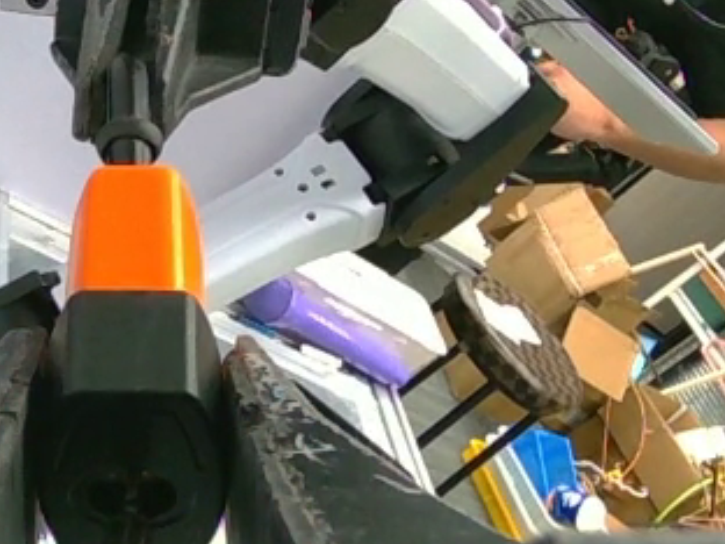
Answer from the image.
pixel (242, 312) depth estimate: 40 in.
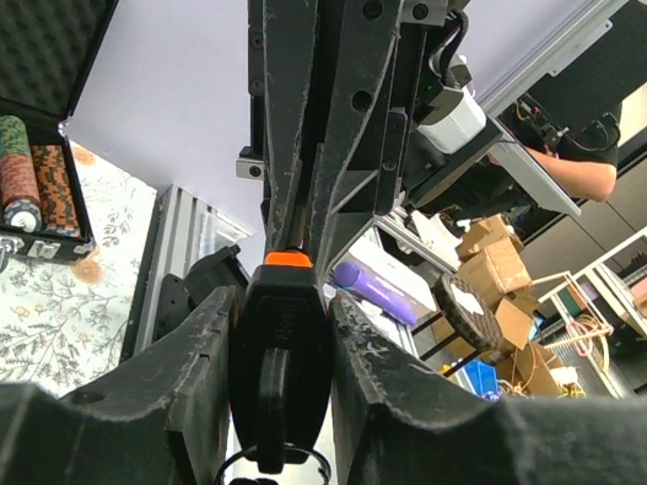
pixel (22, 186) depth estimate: 22 in.
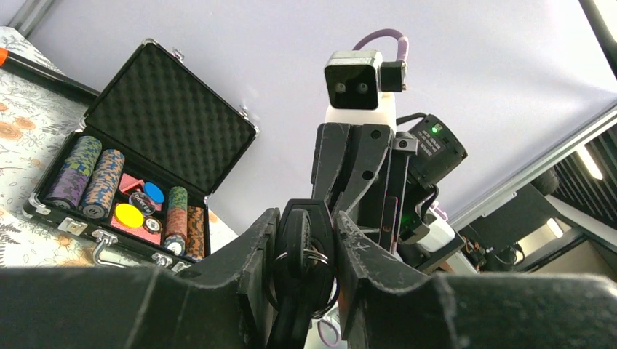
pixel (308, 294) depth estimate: 4 in.
